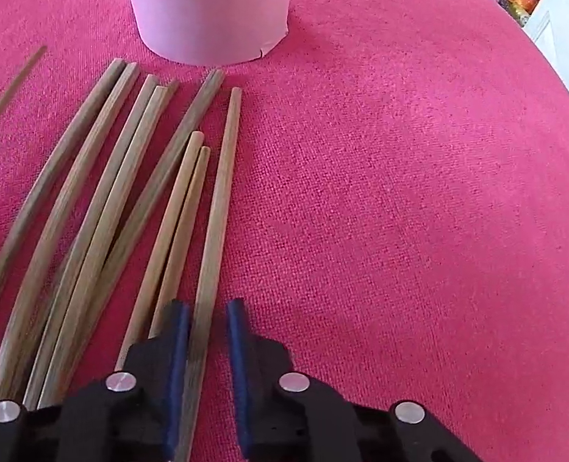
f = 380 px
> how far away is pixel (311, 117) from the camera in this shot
Close to 16.3 cm.
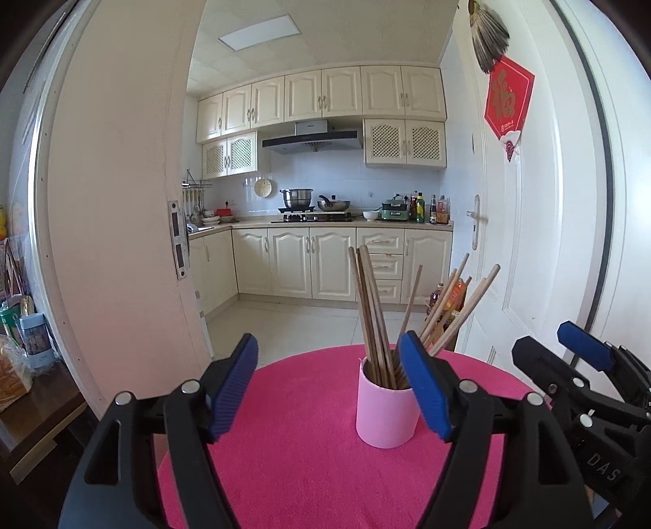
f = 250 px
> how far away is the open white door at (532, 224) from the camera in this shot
Close to 54.1 cm.
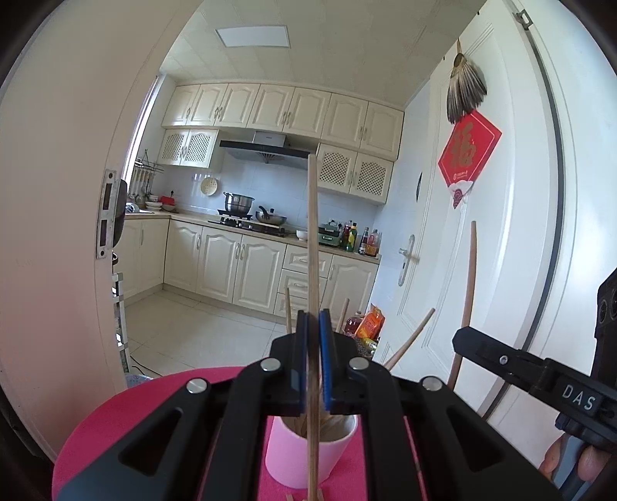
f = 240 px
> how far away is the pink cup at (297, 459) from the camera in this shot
Close to 16.1 cm.
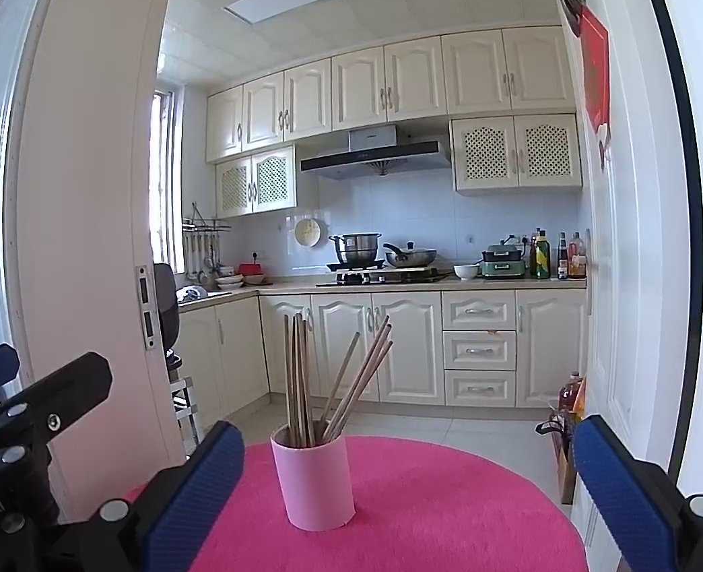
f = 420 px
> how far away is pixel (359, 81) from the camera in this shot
Close to 254.7 cm.
